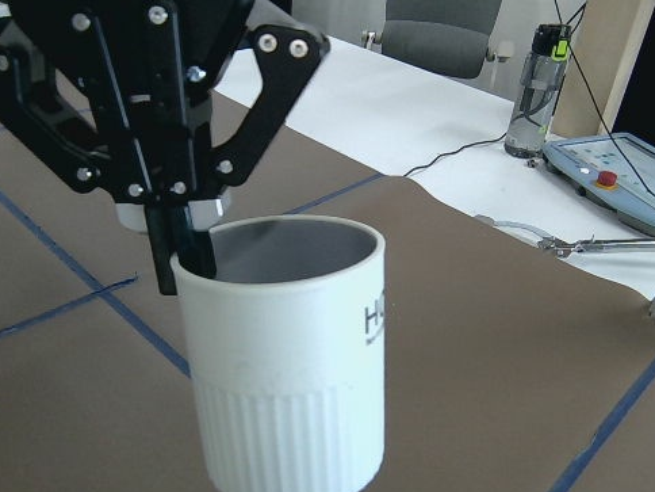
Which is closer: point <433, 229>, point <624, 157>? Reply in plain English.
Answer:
The nearer to the camera, of point <433, 229> and point <624, 157>, is point <433, 229>.
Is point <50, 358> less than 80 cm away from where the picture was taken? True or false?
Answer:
True.
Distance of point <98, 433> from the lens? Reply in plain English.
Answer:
From the lens, point <98, 433> is about 44.5 cm away.
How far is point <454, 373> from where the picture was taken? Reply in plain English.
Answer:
Point <454, 373> has a depth from the camera of 52.1 cm.
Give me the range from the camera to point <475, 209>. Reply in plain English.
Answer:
Looking through the camera, point <475, 209> is about 97.7 cm away.
